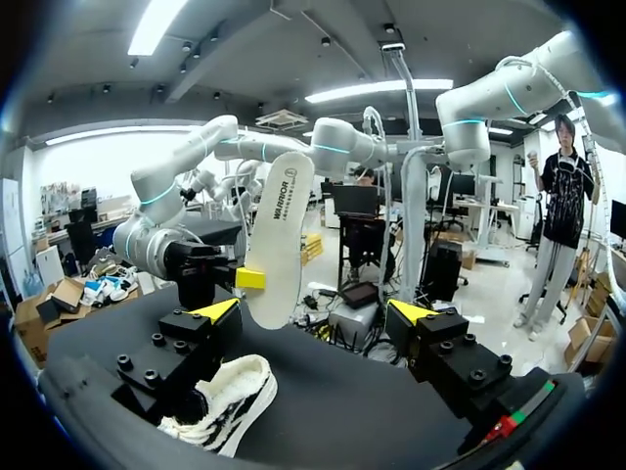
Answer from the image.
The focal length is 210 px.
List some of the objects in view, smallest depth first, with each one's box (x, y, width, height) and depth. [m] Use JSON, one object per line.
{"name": "black computer tower", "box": [423, 240, 39, 62], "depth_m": 1.181}
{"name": "black computer monitor", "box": [333, 185, 46, 32], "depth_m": 1.562}
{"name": "cardboard box", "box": [462, 250, 14, 20], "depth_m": 2.183}
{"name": "black computer monitor", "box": [450, 173, 25, 23], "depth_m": 3.038}

